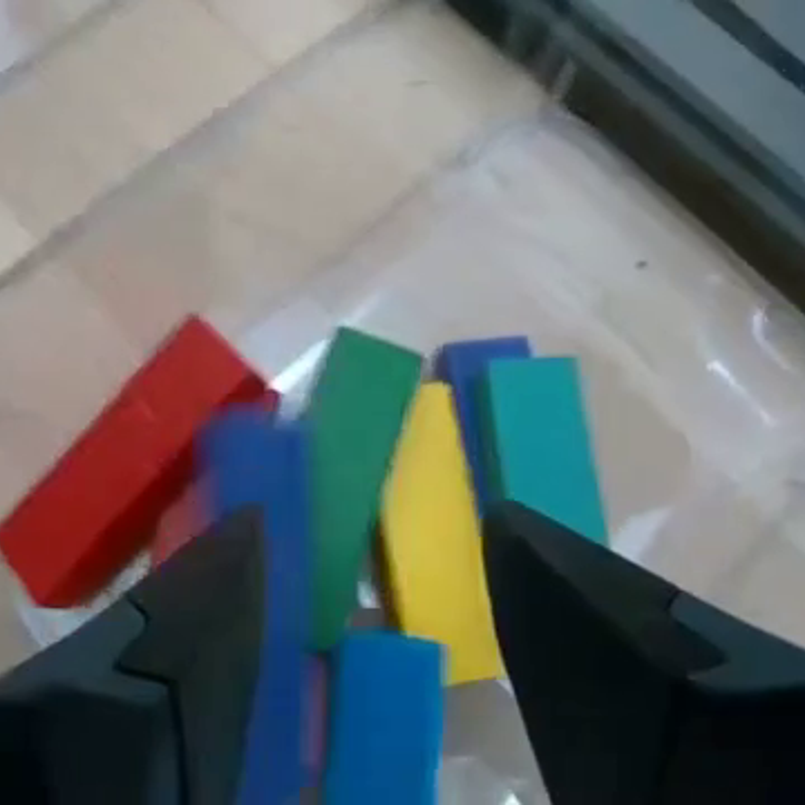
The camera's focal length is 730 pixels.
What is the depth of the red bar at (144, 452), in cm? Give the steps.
True span ~ 7.4 cm
Opposite edges: (25, 588), (234, 352)
Span in pixels = sqrt((234 - 25)**2 + (588 - 352)**2) = 315 px
Distance from the camera = focal length * true span / span in pixels = 730 * 7.4 / 315 = 17.1 cm
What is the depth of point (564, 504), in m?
0.181
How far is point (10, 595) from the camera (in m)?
0.191
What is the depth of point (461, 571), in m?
0.183
